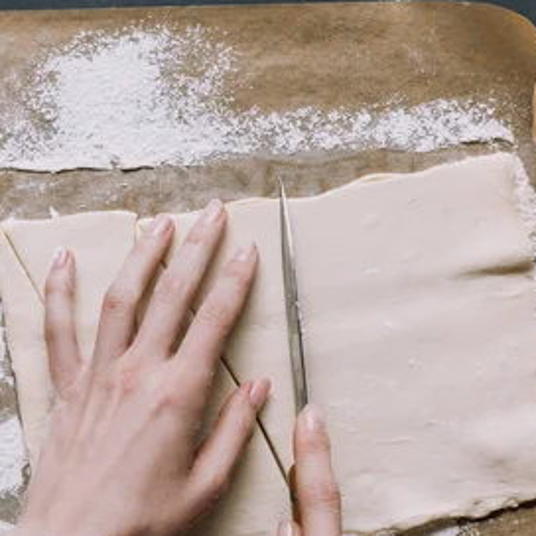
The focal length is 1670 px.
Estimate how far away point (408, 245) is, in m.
0.75
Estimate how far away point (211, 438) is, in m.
0.73
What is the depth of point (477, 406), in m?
0.75
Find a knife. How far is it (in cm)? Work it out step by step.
Position in the image: (292, 324)
Edge pixels: (280, 182), (296, 521)
Apparent span = √((296 − 280)² + (521 − 182)²) = 339 px
Real span ≈ 15.0 cm
Distance from the camera = focal length × real span / apparent span = 1670 × 15.0 / 339 = 73.9 cm
